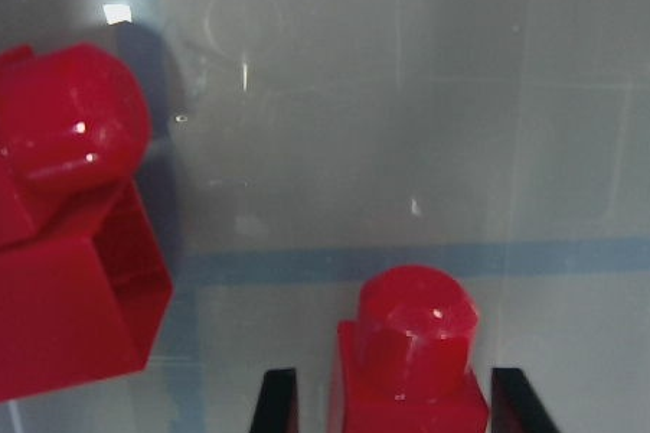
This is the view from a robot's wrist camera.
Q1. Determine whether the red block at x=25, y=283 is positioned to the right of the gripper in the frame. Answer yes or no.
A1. no

